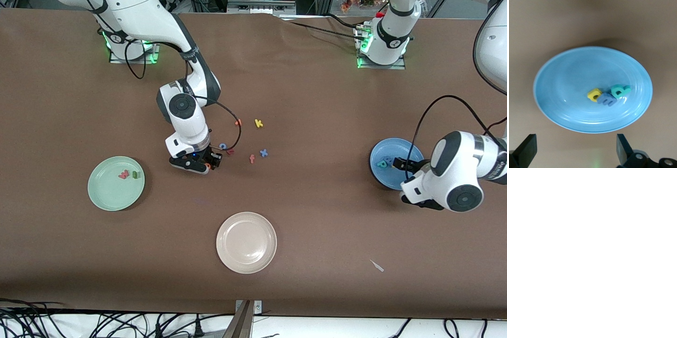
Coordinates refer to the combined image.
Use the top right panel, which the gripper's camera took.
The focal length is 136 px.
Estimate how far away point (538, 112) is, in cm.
29.3
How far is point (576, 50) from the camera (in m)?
0.179
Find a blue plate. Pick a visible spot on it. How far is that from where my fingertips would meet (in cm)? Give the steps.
Where the fingertips would meet: at (577, 136), depth ≈ 16.4 cm
Blue plate: at (560, 77), depth ≈ 22.4 cm
Ahead = object depth - fingertip depth = 22.4 - 16.4 = 6.0 cm
Right of the fingertips ≈ -3.1 cm
Down from the fingertips ≈ -7.5 cm
Straight-line distance = sqrt(ahead^2 + right^2 + down^2) = sqrt(6.0^2 + (-3.1)^2 + (-7.5)^2) = 10.1 cm
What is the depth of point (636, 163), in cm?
9.6
